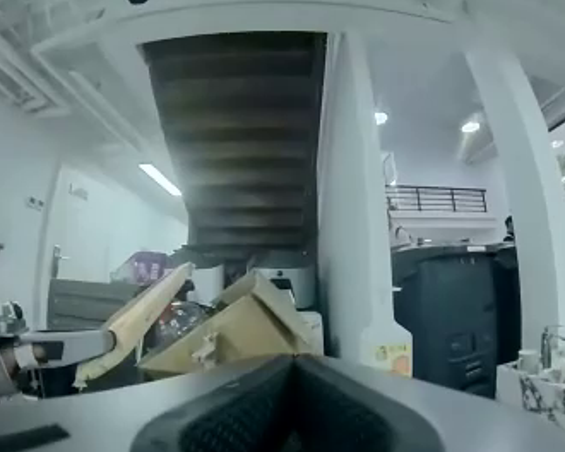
In this photo, does pixel (334,344) lie less than 0.9 m from the point the shot was taken from?
(A) Yes
(B) No
B
Tell me how far into the scene pixel (471,43) sits, measured from the camera.
(A) 1.29 m
(B) 1.96 m
A
At what distance from the camera does pixel (156,233) appear?
(A) 4.47 m
(B) 2.43 m
A
